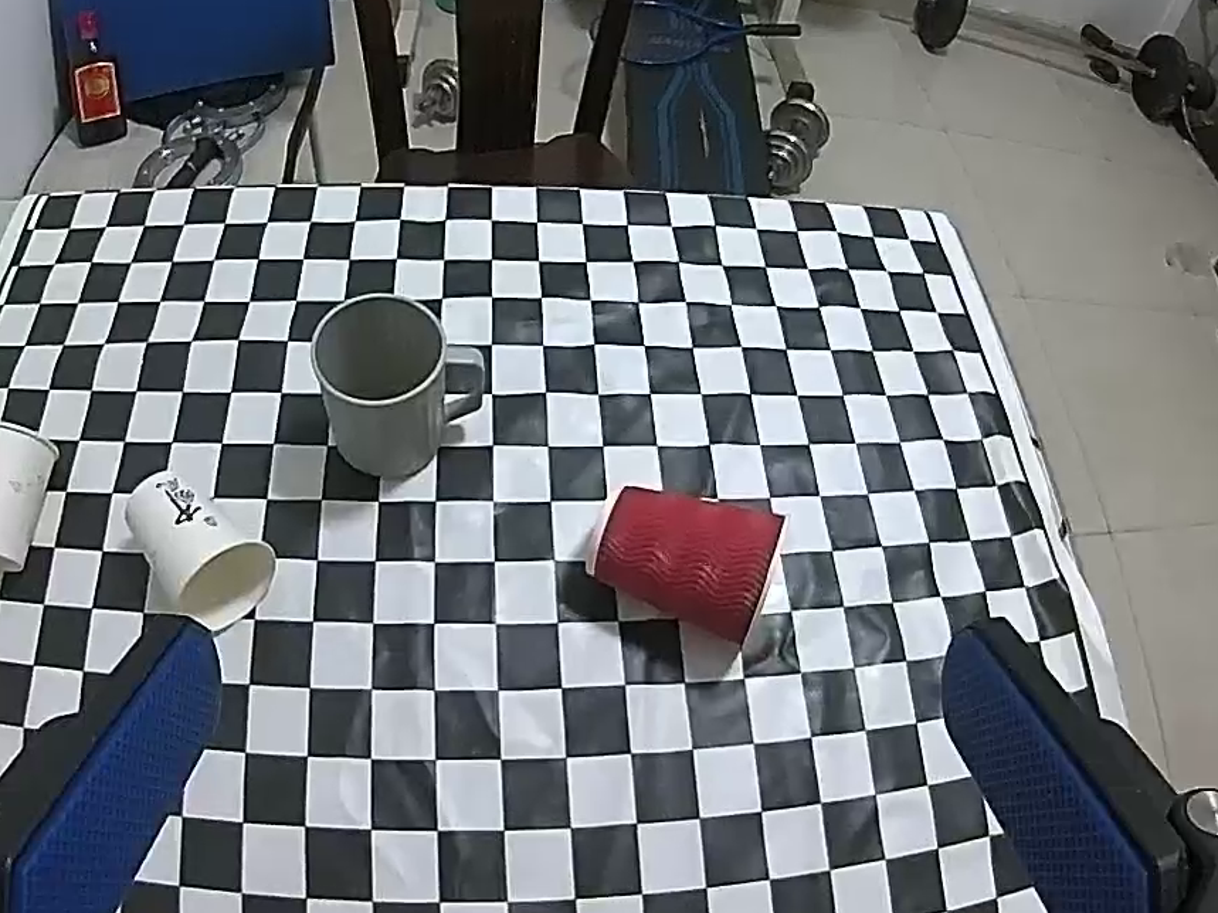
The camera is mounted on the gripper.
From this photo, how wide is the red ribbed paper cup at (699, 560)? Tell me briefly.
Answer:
Around 0.065 m, I'd say.
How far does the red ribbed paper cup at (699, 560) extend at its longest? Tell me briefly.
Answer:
About 0.094 m, I think.
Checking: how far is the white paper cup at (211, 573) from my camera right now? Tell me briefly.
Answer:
0.452 m, roughly.
